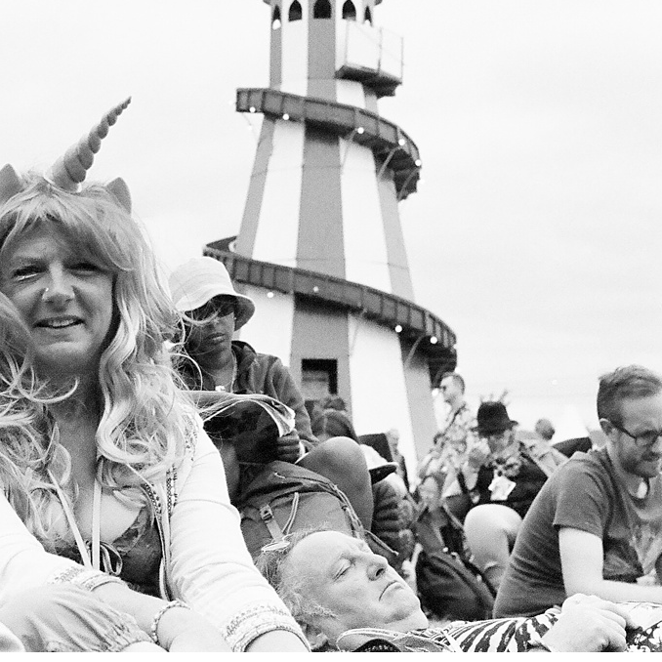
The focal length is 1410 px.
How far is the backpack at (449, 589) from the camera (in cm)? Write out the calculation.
Edge pixels: (418, 595), (492, 595)
True span: about 25.9 cm
Span in the image = 492 - 418 = 74 px
Depth = focal length * true span / span in the image = 1410 * 25.9 / 74 = 493.5 cm
